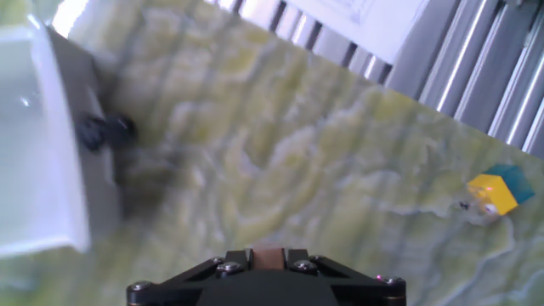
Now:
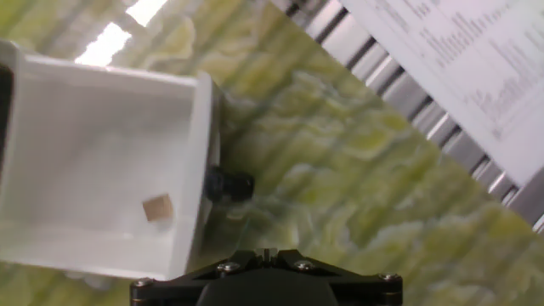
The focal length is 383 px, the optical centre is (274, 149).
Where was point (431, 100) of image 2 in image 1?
[285, 4]
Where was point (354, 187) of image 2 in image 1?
[239, 111]
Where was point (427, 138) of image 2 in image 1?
[294, 43]
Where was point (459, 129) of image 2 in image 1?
[320, 25]
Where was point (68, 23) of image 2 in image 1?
out of view
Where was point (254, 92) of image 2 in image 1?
[111, 45]
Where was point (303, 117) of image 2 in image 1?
[168, 57]
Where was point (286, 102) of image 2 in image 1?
[146, 46]
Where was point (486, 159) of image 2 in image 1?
[355, 47]
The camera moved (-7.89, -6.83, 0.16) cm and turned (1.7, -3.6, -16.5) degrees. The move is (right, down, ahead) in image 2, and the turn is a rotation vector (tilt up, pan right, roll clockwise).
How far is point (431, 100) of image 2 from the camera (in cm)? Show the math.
Same point in image 1: (285, 4)
Lens distortion: small
Corrected for the turn = (285, 4) rotated by (-1.7, 3.6, 16.5) degrees = (348, 28)
Parallax in x = 348 − 431 = -83 px
Pixels from centre = 348 − 274 = 74 px
Depth = (focal length × move right − pixels from centre × move ahead) ÷ parallax = (383 × (-7.89) − 74 × 0.16) ÷ (-83) = (-3021.87 − 11.84) ÷ (-83) = -3033.71 ÷ (-83) = 36.6 cm
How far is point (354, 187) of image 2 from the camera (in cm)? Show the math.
Same point in image 1: (239, 111)
Lens distortion: small
Corrected for the turn = (239, 111) rotated by (-1.7, 3.6, 16.5) degrees = (273, 117)
Parallax in x = 273 − 354 = -81 px
Pixels from centre = 273 − 274 = -1 px
Depth = (focal length × move right − pixels from centre × move ahead) ÷ parallax = (383 × (-7.89) − (-1) × 0.16) ÷ (-81) = (-3021.87 − (-0.16)) ÷ (-81) = -3021.71 ÷ (-81) = 37.3 cm
